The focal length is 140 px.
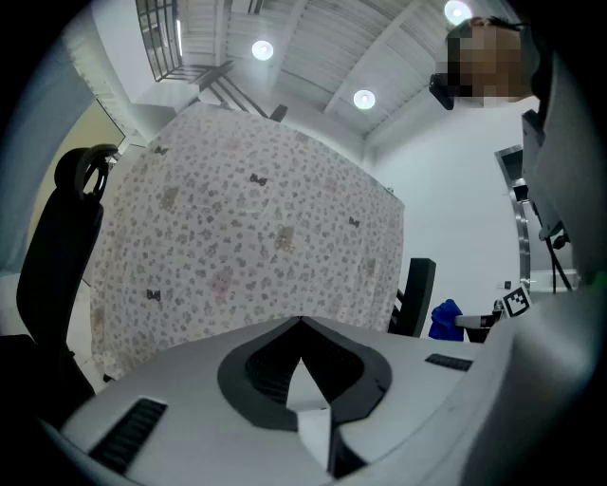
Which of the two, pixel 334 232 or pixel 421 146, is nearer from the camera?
pixel 334 232

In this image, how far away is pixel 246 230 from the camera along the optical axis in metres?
0.615

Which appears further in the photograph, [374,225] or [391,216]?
[391,216]

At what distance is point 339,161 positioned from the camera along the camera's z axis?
84.0 cm

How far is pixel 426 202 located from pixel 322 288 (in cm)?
264.9

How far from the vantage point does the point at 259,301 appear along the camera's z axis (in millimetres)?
606

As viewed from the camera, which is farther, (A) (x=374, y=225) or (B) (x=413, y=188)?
(B) (x=413, y=188)

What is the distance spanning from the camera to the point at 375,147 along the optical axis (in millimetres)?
3819

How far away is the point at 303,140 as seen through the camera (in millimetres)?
759

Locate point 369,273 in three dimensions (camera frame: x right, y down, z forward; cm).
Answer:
(41.6, 20.4, 86.6)

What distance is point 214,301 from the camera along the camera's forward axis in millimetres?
544

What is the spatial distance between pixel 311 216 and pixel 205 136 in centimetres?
73.4

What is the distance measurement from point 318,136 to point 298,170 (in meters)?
3.562

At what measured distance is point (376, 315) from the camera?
893 mm

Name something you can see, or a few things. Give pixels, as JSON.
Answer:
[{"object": "white ribbed ceiling", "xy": [313, 39]}]

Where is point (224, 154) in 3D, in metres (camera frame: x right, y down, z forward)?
(-0.406, -0.445, 0.603)

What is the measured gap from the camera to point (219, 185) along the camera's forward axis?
0.589m

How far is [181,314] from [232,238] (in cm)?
42.7
